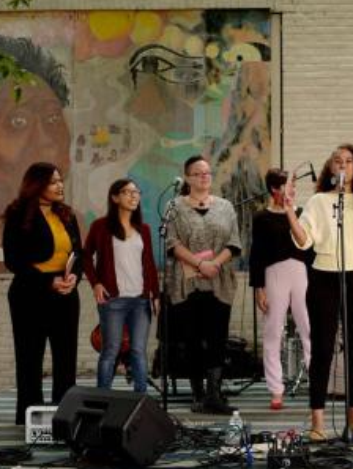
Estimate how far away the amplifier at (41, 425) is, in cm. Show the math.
Opposite edges: (41, 405), (41, 445)
Real size ≈ 25.5 cm
Size in the image = 445 − 405 = 40 px
Focal length ≈ 1000 px
Distance from the camera = focal length × real size / size in the image = 1000 × 25.5 / 40 = 637.5 cm
